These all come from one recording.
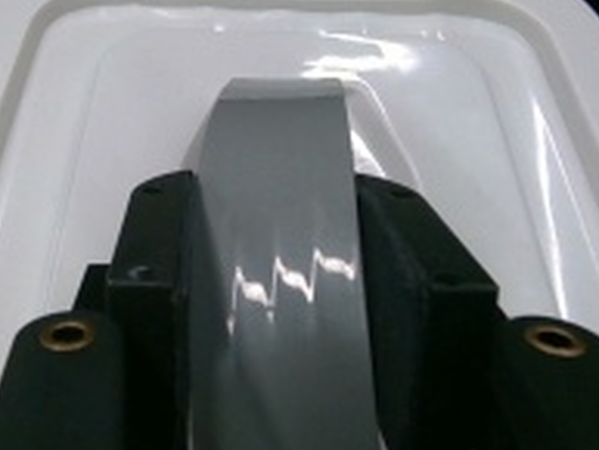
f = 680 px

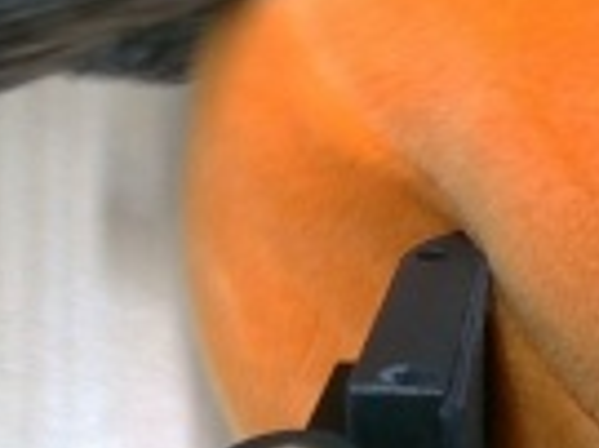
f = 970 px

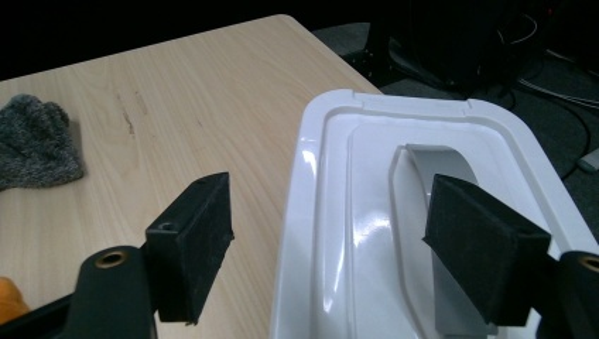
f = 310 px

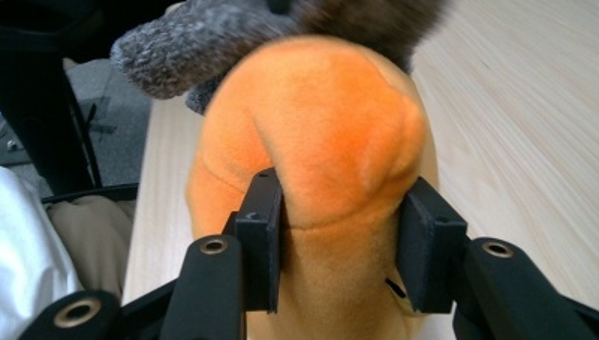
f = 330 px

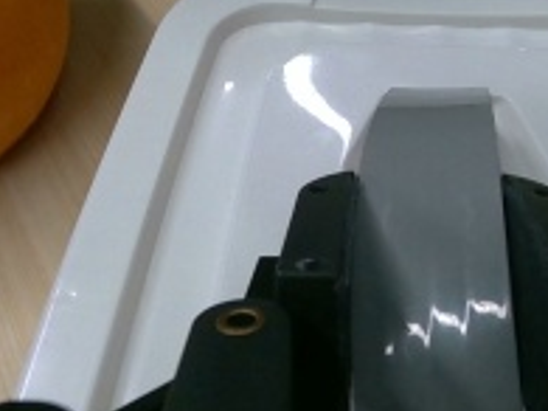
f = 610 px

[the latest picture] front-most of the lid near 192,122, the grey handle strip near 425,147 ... the grey handle strip
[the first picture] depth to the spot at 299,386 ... 8 cm
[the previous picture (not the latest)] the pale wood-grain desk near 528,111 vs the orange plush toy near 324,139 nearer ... the orange plush toy
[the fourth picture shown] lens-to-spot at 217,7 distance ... 13 cm
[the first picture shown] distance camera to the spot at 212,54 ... 17 cm
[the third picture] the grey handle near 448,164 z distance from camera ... 16 cm
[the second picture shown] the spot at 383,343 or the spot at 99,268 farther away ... the spot at 99,268
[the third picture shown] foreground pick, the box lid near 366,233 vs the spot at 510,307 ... the spot at 510,307
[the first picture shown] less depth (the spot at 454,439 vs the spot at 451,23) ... the spot at 454,439
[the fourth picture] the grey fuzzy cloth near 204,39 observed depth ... 13 cm
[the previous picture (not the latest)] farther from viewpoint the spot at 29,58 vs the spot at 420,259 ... the spot at 29,58
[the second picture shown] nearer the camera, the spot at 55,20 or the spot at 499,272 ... the spot at 499,272
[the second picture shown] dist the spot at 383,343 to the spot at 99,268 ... 16 cm
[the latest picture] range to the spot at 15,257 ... 22 cm
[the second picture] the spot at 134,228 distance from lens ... 24 cm
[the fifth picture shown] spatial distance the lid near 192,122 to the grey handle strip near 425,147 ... 9 cm
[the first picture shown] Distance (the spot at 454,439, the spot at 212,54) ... 12 cm
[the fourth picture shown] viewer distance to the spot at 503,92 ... 32 cm
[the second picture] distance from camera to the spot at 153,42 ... 15 cm
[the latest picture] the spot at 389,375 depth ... 8 cm
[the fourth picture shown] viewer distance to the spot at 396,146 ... 8 cm
